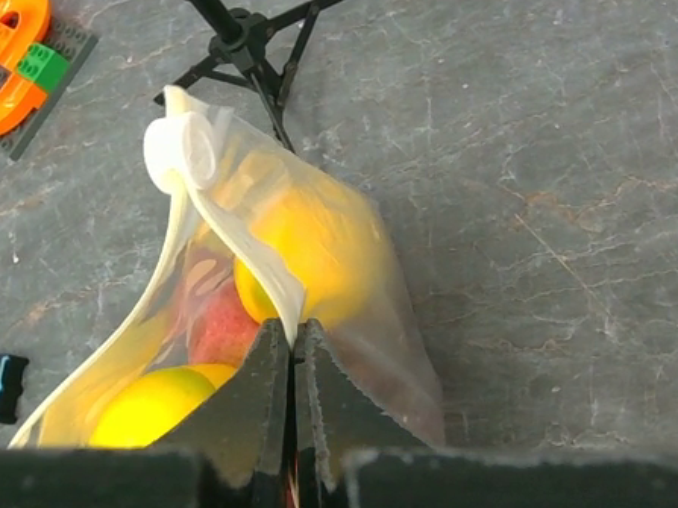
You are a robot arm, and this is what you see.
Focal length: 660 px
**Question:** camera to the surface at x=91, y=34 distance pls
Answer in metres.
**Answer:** It's 0.549 meters away.

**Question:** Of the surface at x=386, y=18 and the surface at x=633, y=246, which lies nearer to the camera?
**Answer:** the surface at x=633, y=246

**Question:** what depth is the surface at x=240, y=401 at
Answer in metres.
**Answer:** It's about 0.095 meters away.

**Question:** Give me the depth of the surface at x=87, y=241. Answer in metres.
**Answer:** Close to 0.482 meters.

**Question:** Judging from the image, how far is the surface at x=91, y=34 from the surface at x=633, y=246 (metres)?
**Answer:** Looks like 0.456 meters.

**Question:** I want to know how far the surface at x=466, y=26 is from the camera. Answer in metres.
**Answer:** Somewhere near 0.424 meters.

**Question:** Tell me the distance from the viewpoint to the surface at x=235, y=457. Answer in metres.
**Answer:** The camera is 0.074 meters from the surface at x=235, y=457.

